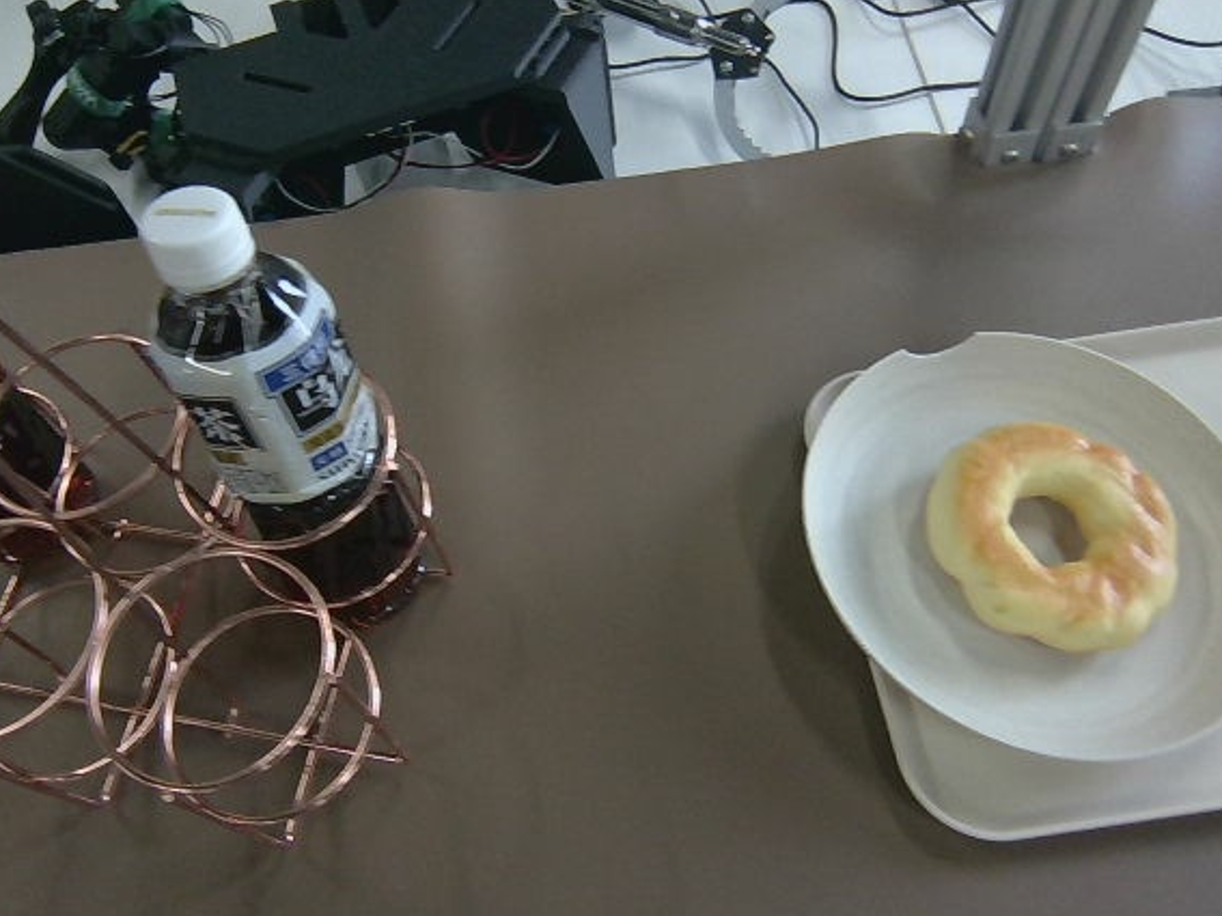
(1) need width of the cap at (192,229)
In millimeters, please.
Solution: It's about 32 mm across.
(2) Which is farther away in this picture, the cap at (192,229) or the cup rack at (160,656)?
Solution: The cup rack is deeper.
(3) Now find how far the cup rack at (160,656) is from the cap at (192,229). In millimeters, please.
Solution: Somewhere around 231 mm.
